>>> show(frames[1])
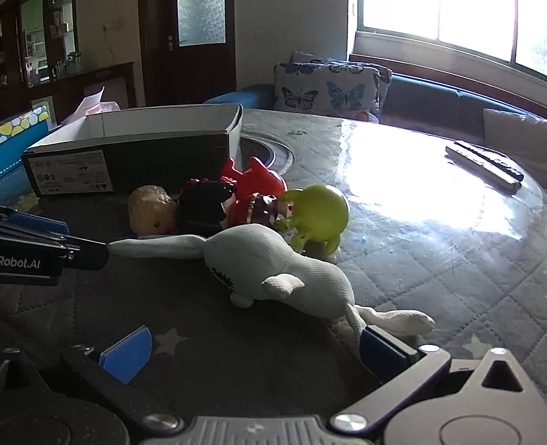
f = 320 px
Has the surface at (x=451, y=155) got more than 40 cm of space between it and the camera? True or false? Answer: True
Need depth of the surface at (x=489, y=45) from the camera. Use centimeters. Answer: ~196.1 cm
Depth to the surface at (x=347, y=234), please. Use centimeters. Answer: ~29.6 cm
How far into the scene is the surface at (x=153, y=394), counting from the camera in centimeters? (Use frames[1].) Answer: ~15.3 cm
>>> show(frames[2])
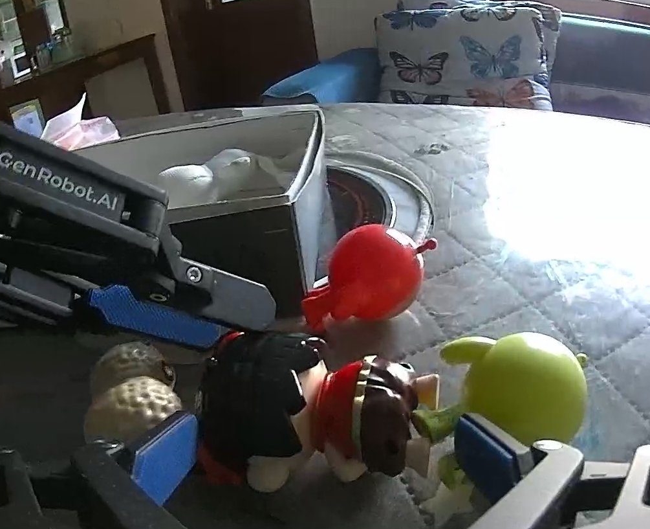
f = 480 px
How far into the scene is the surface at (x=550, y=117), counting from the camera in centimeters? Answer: ~52.4 cm
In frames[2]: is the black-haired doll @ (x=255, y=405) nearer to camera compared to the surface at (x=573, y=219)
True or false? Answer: True
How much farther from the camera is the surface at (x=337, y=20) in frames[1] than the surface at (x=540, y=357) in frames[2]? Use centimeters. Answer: 161.0 cm
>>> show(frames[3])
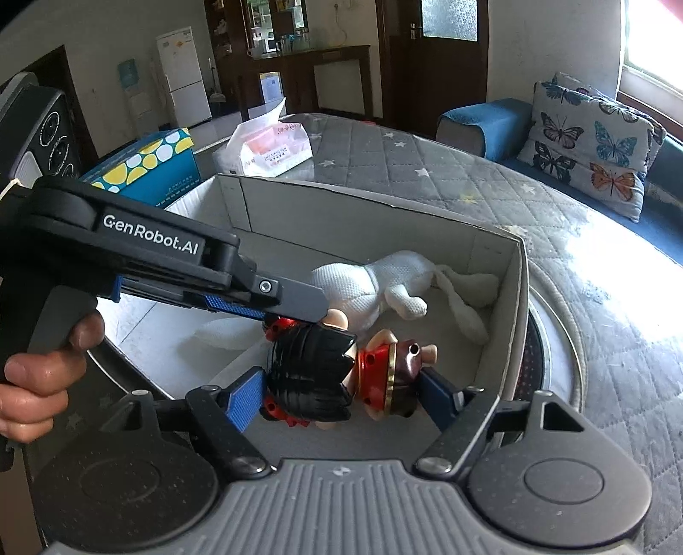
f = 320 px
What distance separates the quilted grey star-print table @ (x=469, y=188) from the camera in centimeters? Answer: ~36.2 cm
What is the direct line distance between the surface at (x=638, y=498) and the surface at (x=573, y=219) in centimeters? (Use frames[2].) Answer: ~30.2 cm
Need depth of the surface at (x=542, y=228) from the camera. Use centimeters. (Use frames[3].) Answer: ~29.8 cm
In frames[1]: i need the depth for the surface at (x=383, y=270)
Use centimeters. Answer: ~25.1 cm
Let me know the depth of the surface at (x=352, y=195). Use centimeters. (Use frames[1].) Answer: ~36.4 cm
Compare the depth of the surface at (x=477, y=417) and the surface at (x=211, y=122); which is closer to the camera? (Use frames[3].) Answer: The surface at (x=477, y=417)
